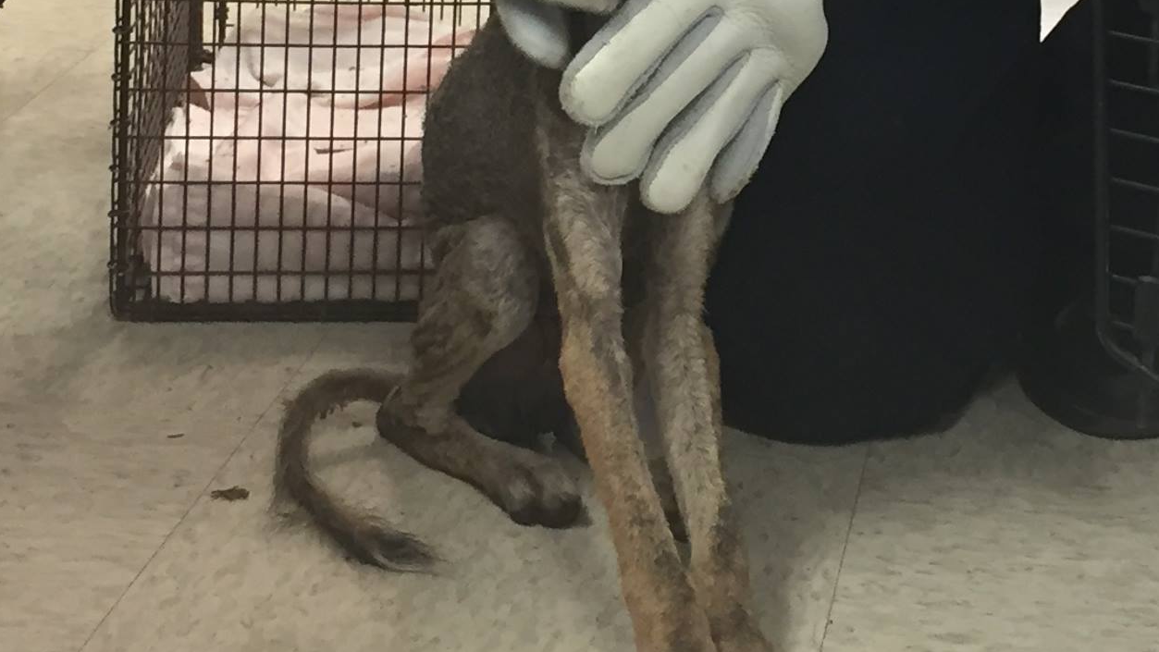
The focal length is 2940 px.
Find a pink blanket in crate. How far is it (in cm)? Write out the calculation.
Position in the image: (297, 160)
Endpoints: (181, 300), (420, 14)
Span in the image = sqrt((420 - 181)**2 + (300 - 14)**2) = 373 px
Real span ~ 24.8 cm
Distance = focal length * real span / span in the image = 2940 * 24.8 / 373 = 195.5 cm
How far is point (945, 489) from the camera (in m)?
1.756
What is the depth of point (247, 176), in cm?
196.3
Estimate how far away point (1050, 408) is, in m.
1.841
